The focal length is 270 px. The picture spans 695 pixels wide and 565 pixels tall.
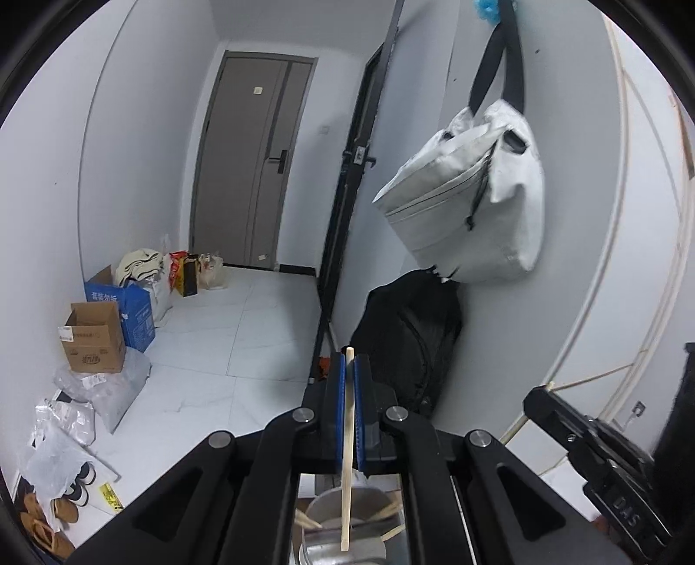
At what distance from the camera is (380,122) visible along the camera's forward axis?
1047 mm

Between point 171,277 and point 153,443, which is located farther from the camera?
point 171,277

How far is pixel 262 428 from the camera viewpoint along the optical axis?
90.7cm

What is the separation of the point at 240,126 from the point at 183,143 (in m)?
0.506

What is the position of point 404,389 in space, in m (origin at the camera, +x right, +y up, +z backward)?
(0.096, -0.152, -0.417)

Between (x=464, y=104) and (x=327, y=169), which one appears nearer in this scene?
(x=464, y=104)

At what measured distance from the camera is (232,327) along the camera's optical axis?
147.4cm

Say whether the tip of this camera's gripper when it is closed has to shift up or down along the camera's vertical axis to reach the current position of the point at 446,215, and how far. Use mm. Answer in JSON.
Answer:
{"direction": "up", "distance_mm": 130}

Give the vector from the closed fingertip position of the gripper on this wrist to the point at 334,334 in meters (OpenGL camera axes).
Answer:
(-0.069, -0.179, -1.363)

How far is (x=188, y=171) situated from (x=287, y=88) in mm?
1107

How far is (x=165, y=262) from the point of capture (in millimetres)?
1266

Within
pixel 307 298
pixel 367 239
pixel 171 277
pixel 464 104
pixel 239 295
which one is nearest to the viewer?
pixel 464 104

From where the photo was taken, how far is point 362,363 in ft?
0.357

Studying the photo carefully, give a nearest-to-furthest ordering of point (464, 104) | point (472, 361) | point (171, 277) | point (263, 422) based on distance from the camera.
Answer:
point (472, 361) → point (464, 104) → point (263, 422) → point (171, 277)

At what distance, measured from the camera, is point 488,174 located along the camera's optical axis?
0.230m

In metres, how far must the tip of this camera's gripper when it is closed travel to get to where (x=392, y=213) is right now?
0.259

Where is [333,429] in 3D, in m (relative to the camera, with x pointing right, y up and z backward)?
(-0.004, -0.039, -0.071)

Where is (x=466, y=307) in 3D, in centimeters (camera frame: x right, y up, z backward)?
(22.5, -2.1, -46.9)

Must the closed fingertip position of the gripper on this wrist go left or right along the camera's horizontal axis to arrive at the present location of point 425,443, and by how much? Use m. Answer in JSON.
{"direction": "right", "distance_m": 0.022}

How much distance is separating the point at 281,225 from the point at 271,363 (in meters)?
1.416

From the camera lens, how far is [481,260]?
327 mm

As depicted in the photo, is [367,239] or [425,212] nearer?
[425,212]

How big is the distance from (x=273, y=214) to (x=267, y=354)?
138.1 cm

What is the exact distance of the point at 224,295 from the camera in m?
1.793

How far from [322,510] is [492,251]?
1.222 ft

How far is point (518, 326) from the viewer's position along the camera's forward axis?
34.1 centimetres

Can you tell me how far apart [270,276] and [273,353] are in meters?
1.103
